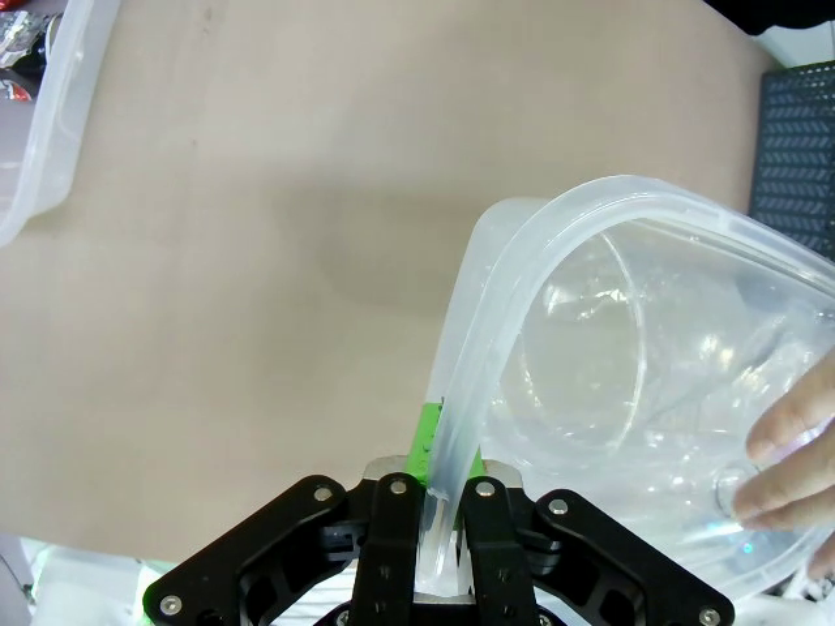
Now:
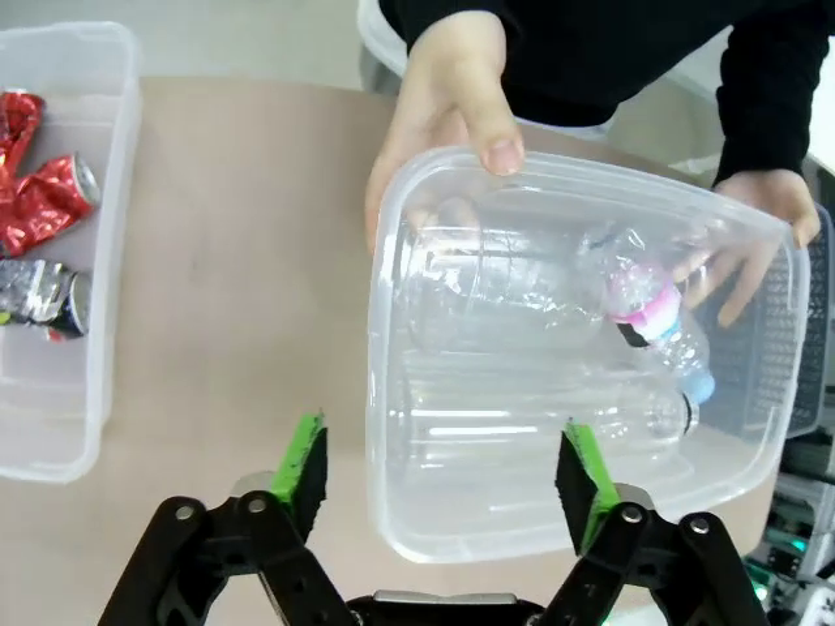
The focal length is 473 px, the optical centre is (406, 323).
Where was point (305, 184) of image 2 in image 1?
out of view
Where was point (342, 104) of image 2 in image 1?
out of view
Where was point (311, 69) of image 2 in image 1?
out of view
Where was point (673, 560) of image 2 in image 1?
on the gripper
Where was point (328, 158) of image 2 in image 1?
out of view
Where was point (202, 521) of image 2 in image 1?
on the gripper
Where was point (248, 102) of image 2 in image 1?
out of view
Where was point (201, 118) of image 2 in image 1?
out of view
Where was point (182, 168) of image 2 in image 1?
out of view
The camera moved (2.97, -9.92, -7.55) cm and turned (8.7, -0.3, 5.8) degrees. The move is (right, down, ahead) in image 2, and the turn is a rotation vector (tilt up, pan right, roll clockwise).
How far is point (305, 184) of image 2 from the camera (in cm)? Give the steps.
Match in image 1: out of view, so can't triangulate
Estimated depth: about 39.7 cm
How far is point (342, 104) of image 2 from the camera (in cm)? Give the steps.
Match in image 1: out of view, so can't triangulate
Estimated depth: about 39.3 cm
